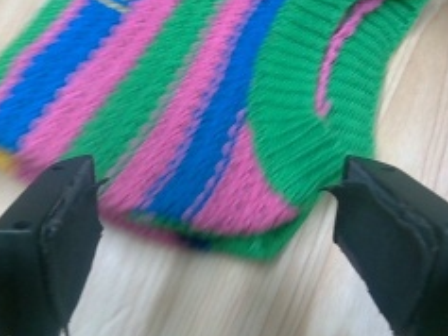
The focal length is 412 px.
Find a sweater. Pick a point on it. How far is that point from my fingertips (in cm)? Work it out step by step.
Where the fingertips would meet: pixel (207, 173), depth ≈ 10.8 cm
Sweater: pixel (195, 106), depth ≈ 15.2 cm
Ahead = object depth − fingertip depth = 15.2 − 10.8 = 4.4 cm
Right of the fingertips ≈ -0.2 cm
Down from the fingertips ≈ -2.7 cm
Straight-line distance = √(ahead² + right² + down²) = √(4.4² + (-0.2)² + (-2.7)²) = 5.2 cm
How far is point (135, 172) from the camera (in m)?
0.145
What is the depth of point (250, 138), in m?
0.144
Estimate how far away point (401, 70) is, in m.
0.166
